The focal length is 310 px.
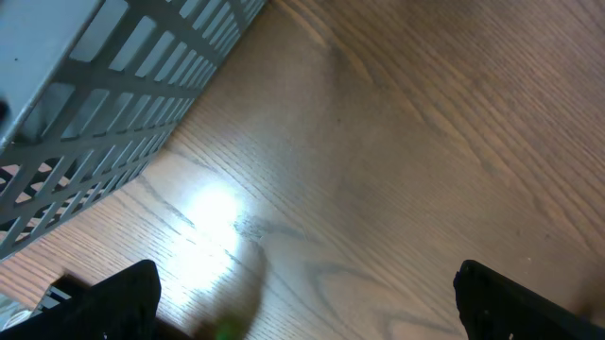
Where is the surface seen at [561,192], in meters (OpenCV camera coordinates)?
(0.311, 0.026, 0.367)

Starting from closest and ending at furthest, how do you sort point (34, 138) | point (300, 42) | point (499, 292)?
point (499, 292) < point (34, 138) < point (300, 42)

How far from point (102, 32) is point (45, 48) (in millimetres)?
36

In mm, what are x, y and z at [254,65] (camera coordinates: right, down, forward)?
(-54, -114, 333)

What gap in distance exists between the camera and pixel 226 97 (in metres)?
0.34

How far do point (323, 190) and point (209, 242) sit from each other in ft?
0.48

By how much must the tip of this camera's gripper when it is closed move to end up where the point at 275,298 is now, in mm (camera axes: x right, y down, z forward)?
(-35, 123, 279)

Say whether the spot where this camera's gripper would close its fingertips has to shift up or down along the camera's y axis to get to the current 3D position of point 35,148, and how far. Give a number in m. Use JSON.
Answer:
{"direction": "up", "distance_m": 0.042}

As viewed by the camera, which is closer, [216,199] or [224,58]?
[224,58]

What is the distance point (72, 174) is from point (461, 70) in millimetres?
367

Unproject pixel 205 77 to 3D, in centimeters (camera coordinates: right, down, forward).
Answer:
(-9.0, -8.4, 27.7)

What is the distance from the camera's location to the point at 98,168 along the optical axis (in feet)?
0.62

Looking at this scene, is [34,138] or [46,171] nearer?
[34,138]

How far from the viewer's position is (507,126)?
35.3 centimetres

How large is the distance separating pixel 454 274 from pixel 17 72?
426 mm

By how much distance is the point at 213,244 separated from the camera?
1.183ft

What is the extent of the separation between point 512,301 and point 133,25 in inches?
6.02

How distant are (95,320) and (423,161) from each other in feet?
1.13

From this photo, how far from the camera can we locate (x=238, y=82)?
0.34 metres

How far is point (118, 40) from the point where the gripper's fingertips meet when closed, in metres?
0.11

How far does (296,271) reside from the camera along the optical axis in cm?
37.0

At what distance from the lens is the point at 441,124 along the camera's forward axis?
35.0 centimetres

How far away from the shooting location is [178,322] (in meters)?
0.37

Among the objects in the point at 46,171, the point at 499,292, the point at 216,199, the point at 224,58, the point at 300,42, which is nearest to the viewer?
the point at 499,292

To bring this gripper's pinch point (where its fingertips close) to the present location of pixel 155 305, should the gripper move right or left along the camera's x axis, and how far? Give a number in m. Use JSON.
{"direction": "left", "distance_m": 0.047}

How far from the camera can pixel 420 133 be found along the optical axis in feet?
1.15

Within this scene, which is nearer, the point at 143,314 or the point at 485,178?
the point at 143,314
